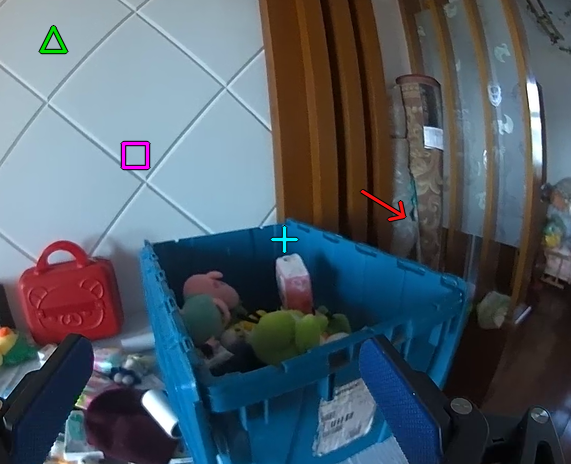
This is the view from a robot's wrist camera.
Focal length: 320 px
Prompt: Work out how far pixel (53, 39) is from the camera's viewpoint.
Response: 68.4 cm

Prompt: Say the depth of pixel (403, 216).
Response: 129.7 cm

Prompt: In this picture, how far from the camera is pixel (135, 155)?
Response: 90.7 cm

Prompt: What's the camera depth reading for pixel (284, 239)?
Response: 89.4 cm

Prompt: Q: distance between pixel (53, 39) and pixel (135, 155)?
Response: 49.7 cm

